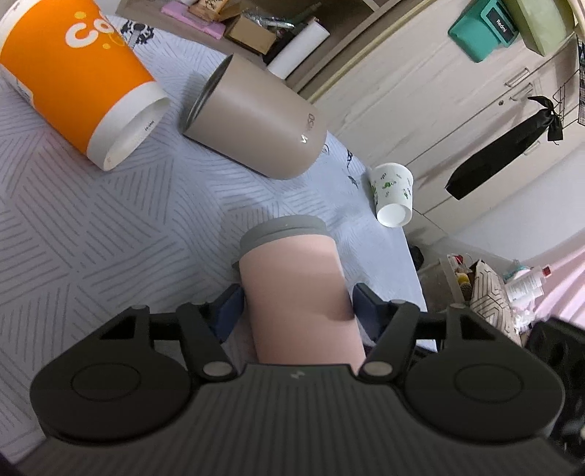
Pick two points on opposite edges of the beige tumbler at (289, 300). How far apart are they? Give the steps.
True size ≈ 5.2 cm
Endpoints: (248, 310), (346, 288)
Size in the image = √((346 − 248)² + (310 − 288)²) = 100 px
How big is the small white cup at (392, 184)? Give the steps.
True size ≈ 9.8 cm
Endpoints: (388, 162), (400, 226)
Size in the image = √((400 − 388)² + (226 − 162)²) = 65 px
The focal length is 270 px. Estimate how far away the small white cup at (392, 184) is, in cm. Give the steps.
Distance = focal length × true size / size in the image = 270 × 9.8 / 65 = 40.7 cm
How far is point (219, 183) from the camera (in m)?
0.20
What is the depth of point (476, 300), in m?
0.58
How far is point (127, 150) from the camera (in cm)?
14.8
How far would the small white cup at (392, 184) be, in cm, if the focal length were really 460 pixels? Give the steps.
Distance = focal length × true size / size in the image = 460 × 9.8 / 65 = 69.4 cm
